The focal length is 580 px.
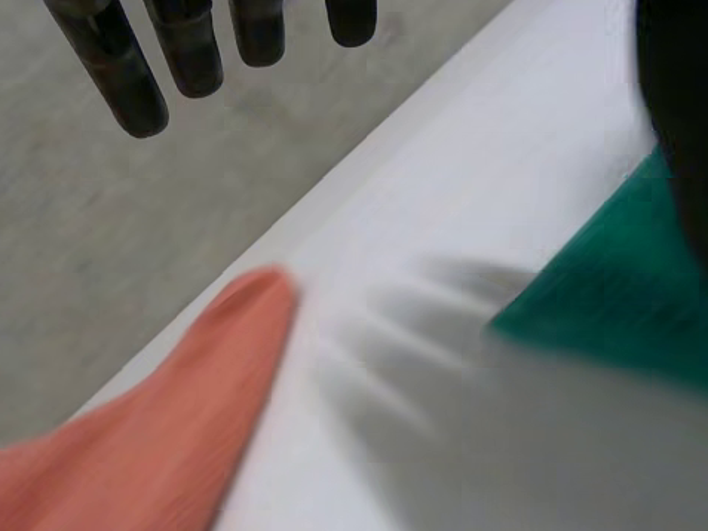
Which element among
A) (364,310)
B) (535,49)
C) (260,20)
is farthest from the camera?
(535,49)

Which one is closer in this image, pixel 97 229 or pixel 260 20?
pixel 260 20

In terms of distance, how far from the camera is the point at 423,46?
26.42 inches

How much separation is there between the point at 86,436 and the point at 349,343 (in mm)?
214

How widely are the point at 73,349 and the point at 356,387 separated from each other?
450mm

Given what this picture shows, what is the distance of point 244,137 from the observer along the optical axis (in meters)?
0.617

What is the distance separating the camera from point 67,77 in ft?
1.823

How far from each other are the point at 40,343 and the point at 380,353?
462 mm

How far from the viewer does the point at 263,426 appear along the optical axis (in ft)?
0.869

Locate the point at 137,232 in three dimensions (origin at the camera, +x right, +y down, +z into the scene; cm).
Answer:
(-22.0, -3.4, 59.5)

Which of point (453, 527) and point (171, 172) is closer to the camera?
point (453, 527)

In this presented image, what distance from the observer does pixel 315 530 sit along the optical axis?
19.0 centimetres

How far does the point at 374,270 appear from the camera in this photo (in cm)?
31.8

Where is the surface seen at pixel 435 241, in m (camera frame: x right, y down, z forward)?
(0.041, -0.012, 0.293)

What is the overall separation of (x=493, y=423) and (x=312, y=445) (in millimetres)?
81

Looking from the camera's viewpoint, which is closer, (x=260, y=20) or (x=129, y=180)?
(x=260, y=20)

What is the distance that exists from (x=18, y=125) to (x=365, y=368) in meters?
0.472

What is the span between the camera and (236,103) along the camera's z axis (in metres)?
0.611

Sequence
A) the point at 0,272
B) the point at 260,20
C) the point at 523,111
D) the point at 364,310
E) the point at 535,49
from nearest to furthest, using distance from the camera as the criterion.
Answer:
the point at 260,20 < the point at 364,310 < the point at 523,111 < the point at 535,49 < the point at 0,272

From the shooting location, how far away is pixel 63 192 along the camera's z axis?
0.568 meters

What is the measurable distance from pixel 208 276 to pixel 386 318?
1.292 ft

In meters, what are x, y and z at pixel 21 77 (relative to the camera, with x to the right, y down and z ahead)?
(-0.310, -0.175, 0.543)

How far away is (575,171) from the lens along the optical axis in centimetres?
24.9
